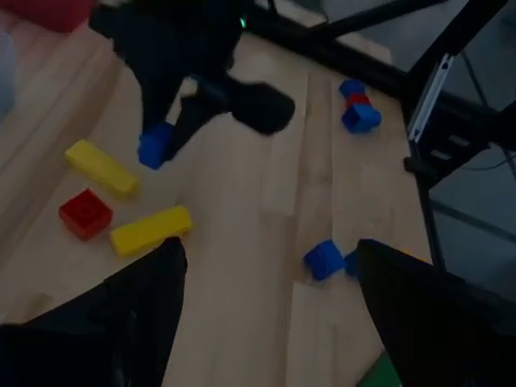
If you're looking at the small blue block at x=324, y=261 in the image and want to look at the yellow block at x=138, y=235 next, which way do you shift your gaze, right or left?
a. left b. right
a
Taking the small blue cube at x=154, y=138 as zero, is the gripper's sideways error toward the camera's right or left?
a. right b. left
a
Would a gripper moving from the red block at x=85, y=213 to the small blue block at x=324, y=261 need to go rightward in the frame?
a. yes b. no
a
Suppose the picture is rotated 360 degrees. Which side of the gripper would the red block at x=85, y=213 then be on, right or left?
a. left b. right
a
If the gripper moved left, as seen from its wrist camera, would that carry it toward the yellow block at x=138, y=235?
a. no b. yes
b
